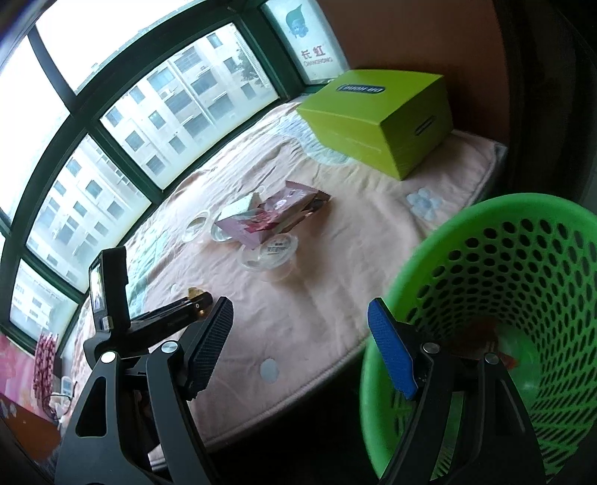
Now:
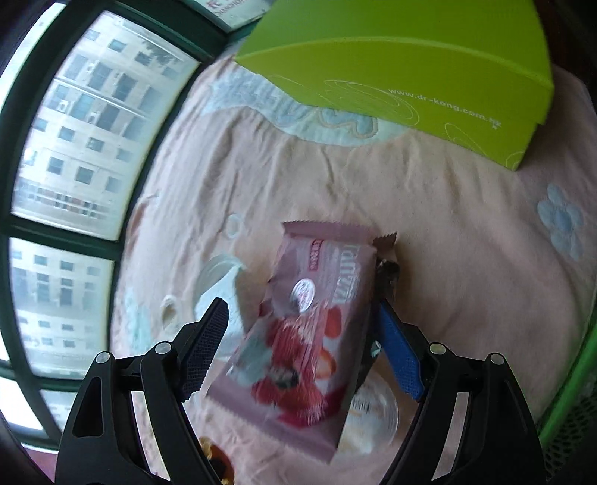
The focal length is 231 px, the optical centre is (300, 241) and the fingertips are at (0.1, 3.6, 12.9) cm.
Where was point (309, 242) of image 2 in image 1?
[292, 187]
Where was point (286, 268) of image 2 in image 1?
[277, 195]
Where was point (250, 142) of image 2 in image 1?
[287, 155]
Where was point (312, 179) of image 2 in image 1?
[308, 175]
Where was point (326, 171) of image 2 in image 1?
[315, 172]
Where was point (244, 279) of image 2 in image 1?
[257, 199]
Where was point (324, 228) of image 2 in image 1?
[300, 184]
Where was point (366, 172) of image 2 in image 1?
[331, 175]
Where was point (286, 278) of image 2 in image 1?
[275, 198]
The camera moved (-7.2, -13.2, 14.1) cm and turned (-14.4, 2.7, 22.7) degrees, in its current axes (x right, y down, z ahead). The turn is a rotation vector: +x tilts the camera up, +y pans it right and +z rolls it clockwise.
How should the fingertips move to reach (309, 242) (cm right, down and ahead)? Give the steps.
Match in image 1: (292, 187)
Lens distortion: small
Without the rotation = (292, 187) rotated by (14.4, -2.7, -22.7) degrees = (246, 132)
Disparity in y = 132 - 242 = -110 px
Pixels from centre = 132 - 241 = -109 px
Depth = (focal length * move down - pixels from centre * move ahead) / disparity = (231 * (-13.2) - (-109) * 14.1) / (-110) = (-3049.2 - (-1536.9)) / (-110) = -1512.3 / (-110) = 13.7 cm
Right of the camera = (x - centre x) * depth / focal length = (309 - 300) * 13.7 / 231 = 0.5 cm
Down from the camera = (y - centre y) * depth / focal length = (242 - 241) * 13.7 / 231 = 0.1 cm
Offset = (right, down, depth) - fingertips = (0.5, 0.1, 13.7) - (0.1, 3.6, 12.9) = (0.4, -3.5, 0.8) cm
Between the fingers? no
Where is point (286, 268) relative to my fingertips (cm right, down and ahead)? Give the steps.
Match in image 1: (277, 195)
Lens distortion: small
Without the rotation = (277, 195) rotated by (14.4, -2.7, -22.7) degrees = (234, 147)
Disparity in y = 147 - 268 = -121 px
Pixels from centre = 147 - 241 = -94 px
Depth = (focal length * move down - pixels from centre * move ahead) / disparity = (231 * (-13.2) - (-94) * 14.1) / (-121) = (-3049.2 - (-1325.4)) / (-121) = -1723.8 / (-121) = 14.2 cm
Right of the camera = (x - centre x) * depth / focal length = (286 - 300) * 14.2 / 231 = -0.9 cm
Down from the camera = (y - centre y) * depth / focal length = (268 - 241) * 14.2 / 231 = 1.7 cm
Offset = (right, down, depth) - fingertips = (-0.9, 1.7, 14.2) - (0.1, 3.6, 12.9) = (-1.0, -1.9, 1.3) cm
Between the fingers? no
